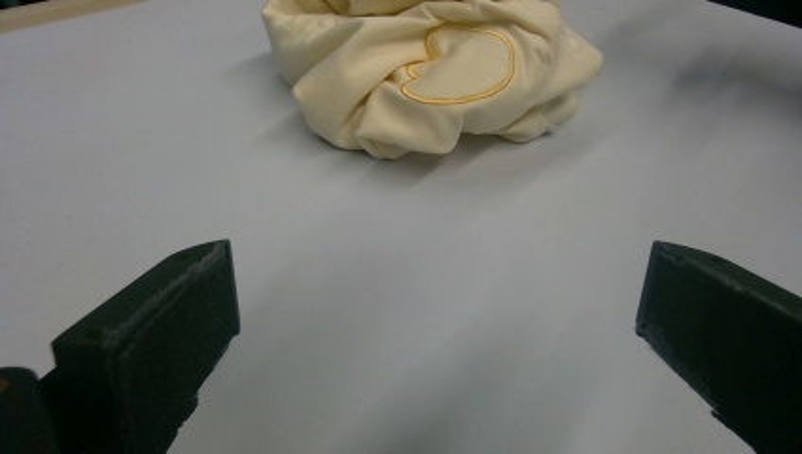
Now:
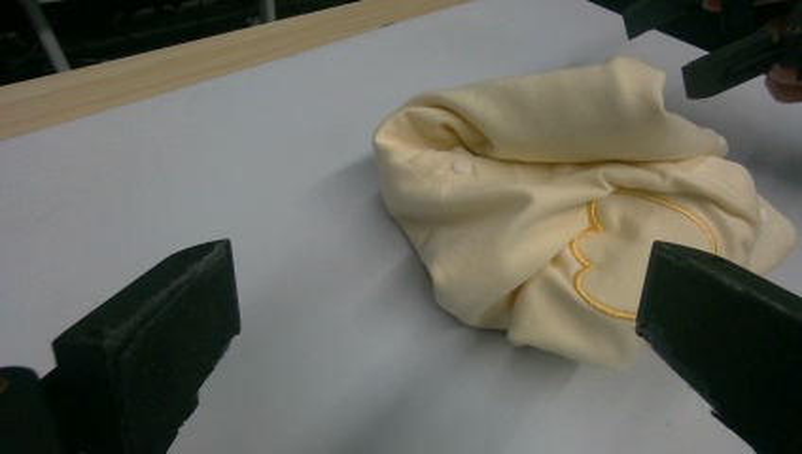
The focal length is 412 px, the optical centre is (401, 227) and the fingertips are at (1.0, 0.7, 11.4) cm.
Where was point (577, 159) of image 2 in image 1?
[410, 2]
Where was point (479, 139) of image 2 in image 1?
[342, 1]
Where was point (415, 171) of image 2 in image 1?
[291, 29]
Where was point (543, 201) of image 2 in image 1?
[376, 28]
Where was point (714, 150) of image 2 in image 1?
out of view
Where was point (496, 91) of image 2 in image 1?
out of view
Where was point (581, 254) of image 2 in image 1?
[413, 72]
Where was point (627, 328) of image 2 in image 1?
[436, 111]
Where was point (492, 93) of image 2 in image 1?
out of view
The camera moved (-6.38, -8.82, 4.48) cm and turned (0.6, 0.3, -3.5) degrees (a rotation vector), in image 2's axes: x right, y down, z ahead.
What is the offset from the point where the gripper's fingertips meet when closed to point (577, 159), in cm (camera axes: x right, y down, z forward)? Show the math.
Same point in image 1: (410, 2)
Lens distortion: small
Corrected for the turn = (410, 2) rotated by (-0.6, -0.3, 3.5) degrees = (421, 9)
Parallax in x = 421 - 577 = -156 px
Pixels from centre = 421 - 401 = 20 px
Depth = (focal length × move right - pixels from centre × move ahead) / parallax = (412 × (-6.38) - 20 × 4.48) / (-156) = (-2628.56 - 89.6) / (-156) = -2718.16 / (-156) = 17.4 cm
Right of the camera = (x - centre x) × depth / focal length = (577 - 401) × 17.4 / 412 = 7.4 cm
Down from the camera = (y - centre y) × depth / focal length = (159 - 227) × 17.4 / 412 = -2.9 cm
From the fingertips = (right, down, depth) - fingertips = (7.4, -2.9, 17.4) - (1.0, 0.7, 11.4) = (6.4, -3.6, 6.0) cm
Between the fingers? no
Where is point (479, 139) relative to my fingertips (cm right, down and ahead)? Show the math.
Same point in image 1: (342, 1)
Lens distortion: small
Corrected for the turn = (342, 1) rotated by (-0.6, -0.3, 3.5) degrees = (354, 3)
Parallax in y = 3 - 139 = -136 px
Pixels from centre = 3 - 227 = -224 px
Depth = (focal length × move down - pixels from centre × move ahead) / parallax = (412 × (-8.82) - (-224) × 4.48) / (-136) = (-3633.84 - (-1003.52)) / (-136) = -2630.32 / (-136) = 19.3 cm
Right of the camera = (x - centre x) × depth / focal length = (479 - 401) × 19.3 / 412 = 3.7 cm
Down from the camera = (y - centre y) × depth / focal length = (139 - 227) × 19.3 / 412 = -4.1 cm
From the fingertips = (right, down, depth) - fingertips = (3.7, -4.1, 19.3) - (1.0, 0.7, 11.4) = (2.7, -4.8, 7.9) cm
Between the fingers? no
